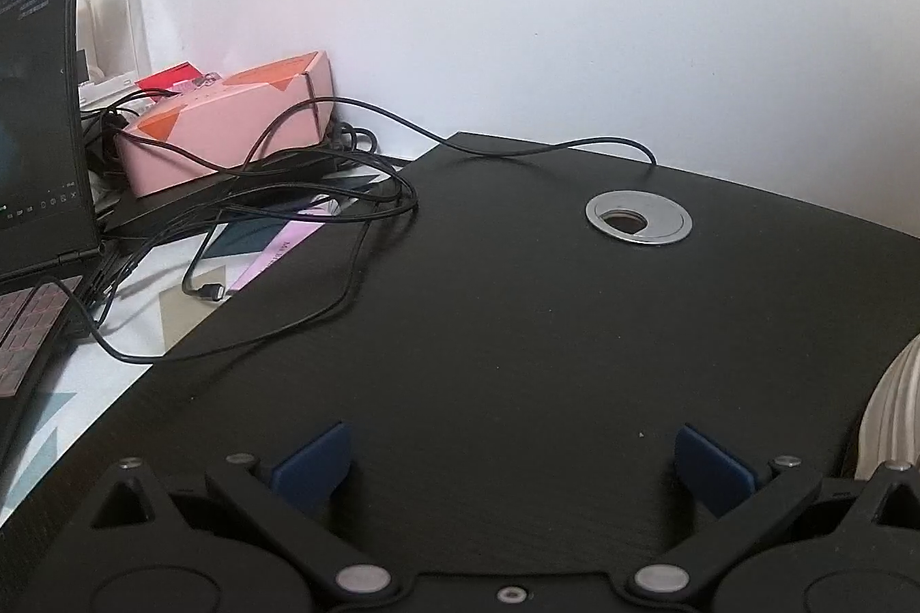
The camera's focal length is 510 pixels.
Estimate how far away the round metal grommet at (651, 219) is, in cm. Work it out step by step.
Real span ≈ 5.9 cm
Endpoints: (586, 211), (692, 224)
Span in the image = sqrt((692 - 586)^2 + (224 - 211)^2) = 107 px
Distance = focal length * real span / span in the image = 510 * 5.9 / 107 = 28.1 cm
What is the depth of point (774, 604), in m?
0.050
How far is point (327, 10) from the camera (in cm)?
38.3
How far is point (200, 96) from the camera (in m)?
0.321
